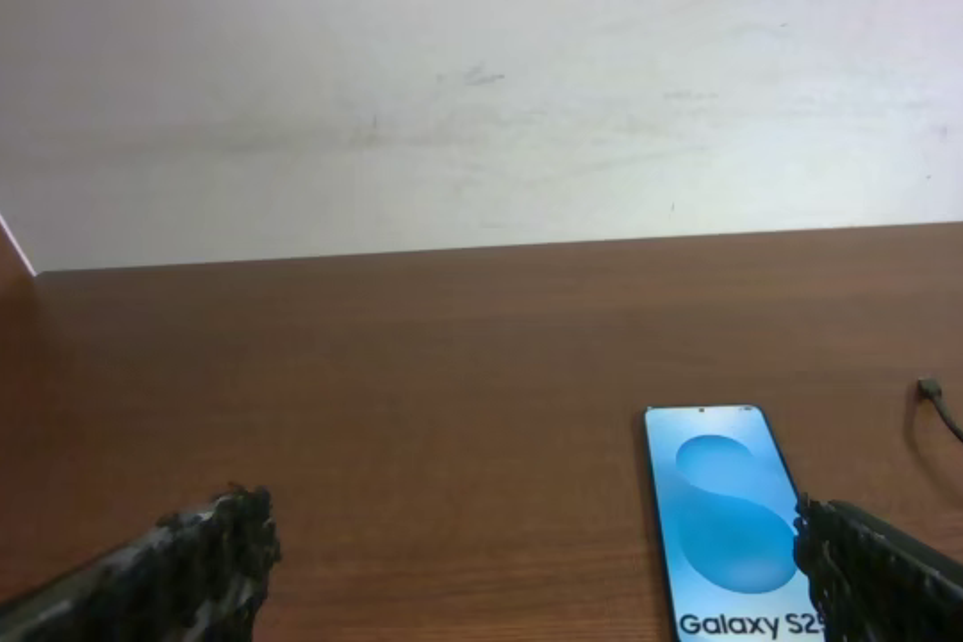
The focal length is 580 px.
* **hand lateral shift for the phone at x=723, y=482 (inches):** 3.7 to the right
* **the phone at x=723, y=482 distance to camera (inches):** 12.5
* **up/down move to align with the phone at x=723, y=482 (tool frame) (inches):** 5.7 down
